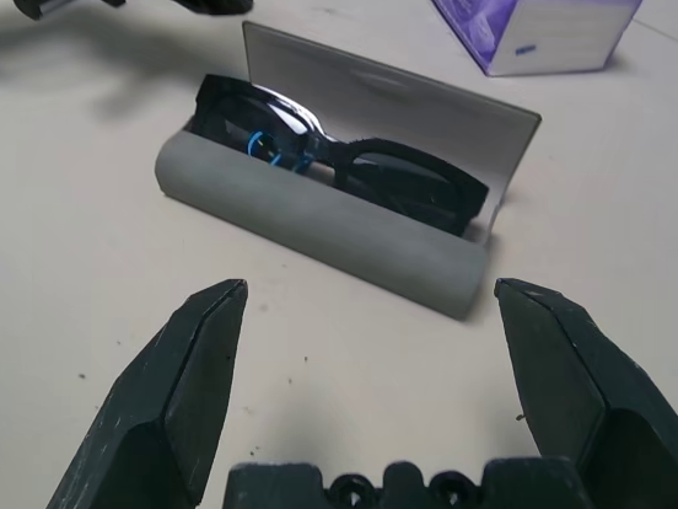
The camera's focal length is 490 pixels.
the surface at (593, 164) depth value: 28.5 cm
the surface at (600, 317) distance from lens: 21.4 cm
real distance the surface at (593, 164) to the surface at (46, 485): 30.4 cm
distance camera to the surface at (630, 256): 24.0 cm
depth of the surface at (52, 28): 31.4 cm
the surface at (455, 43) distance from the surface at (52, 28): 28.1 cm
